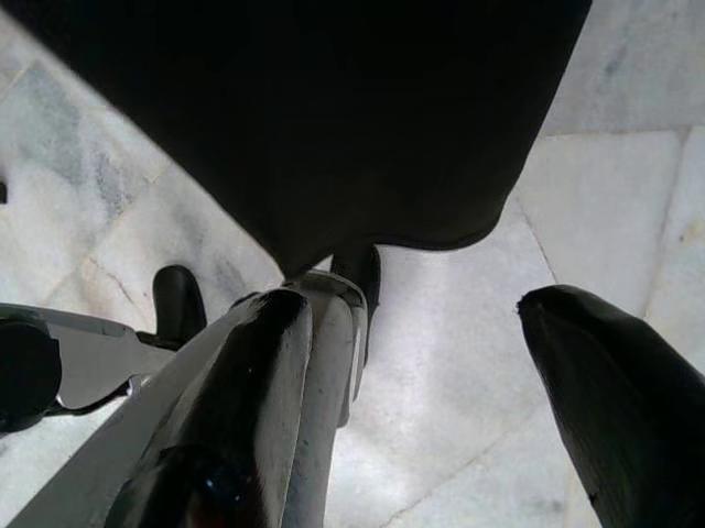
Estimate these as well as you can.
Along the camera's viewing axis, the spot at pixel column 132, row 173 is 0.662 m out.
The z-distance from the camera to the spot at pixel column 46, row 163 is 0.684 m.
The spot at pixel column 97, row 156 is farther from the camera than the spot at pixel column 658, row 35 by 0.106 m.
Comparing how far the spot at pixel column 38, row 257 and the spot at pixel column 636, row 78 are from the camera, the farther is the spot at pixel column 38, row 257.
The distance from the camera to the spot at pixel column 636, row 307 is 0.591 m.
